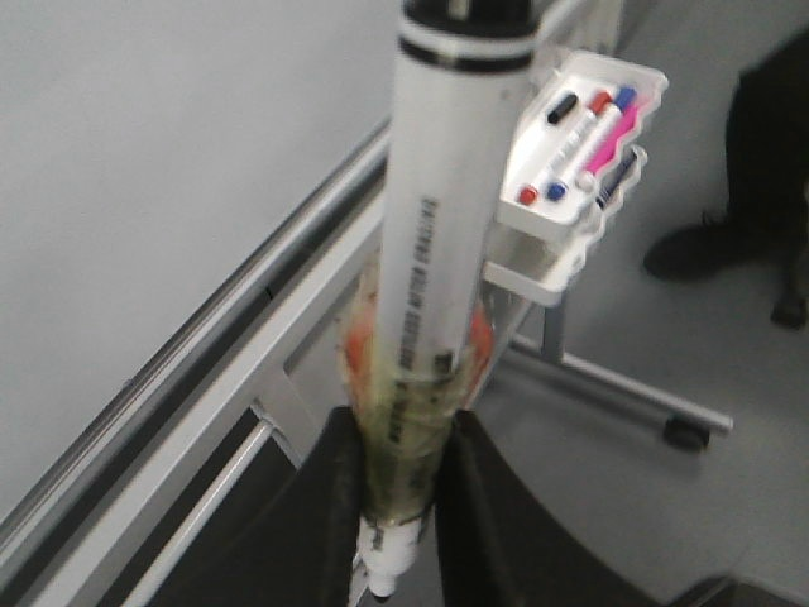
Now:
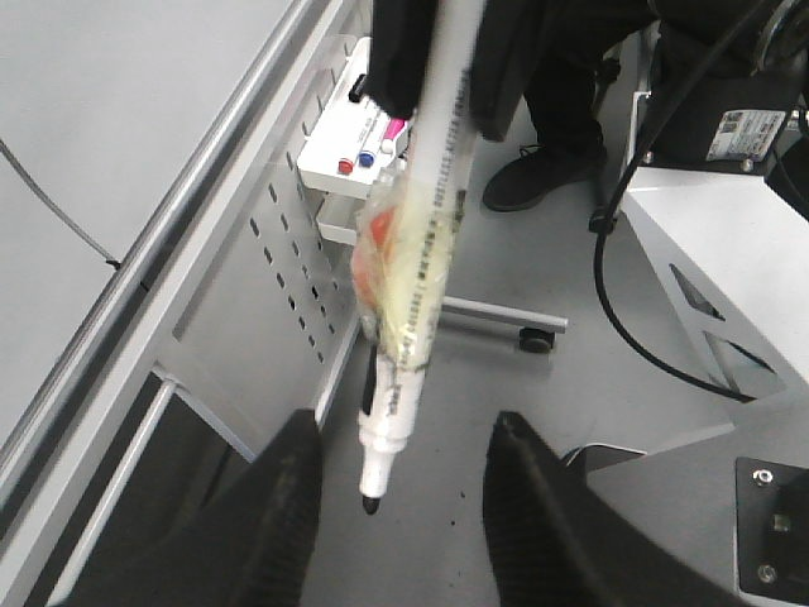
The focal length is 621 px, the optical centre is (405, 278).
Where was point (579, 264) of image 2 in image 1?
[753, 358]
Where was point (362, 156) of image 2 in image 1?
[552, 186]
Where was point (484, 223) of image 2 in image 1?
[642, 288]
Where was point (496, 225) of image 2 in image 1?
[655, 294]
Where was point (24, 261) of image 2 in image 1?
[121, 237]
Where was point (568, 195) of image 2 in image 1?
[751, 277]
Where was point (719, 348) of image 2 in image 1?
out of view
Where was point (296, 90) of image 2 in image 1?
hidden
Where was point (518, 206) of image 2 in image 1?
[687, 275]
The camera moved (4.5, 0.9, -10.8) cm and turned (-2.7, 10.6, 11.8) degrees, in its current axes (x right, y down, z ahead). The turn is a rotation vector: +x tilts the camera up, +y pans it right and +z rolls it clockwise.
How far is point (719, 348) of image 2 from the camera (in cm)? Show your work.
Same point in image 1: out of view, so can't triangulate
Depth ~ 49.9 cm
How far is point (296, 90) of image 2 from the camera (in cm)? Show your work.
Same point in image 1: hidden, so can't triangulate
Depth ~ 55.7 cm
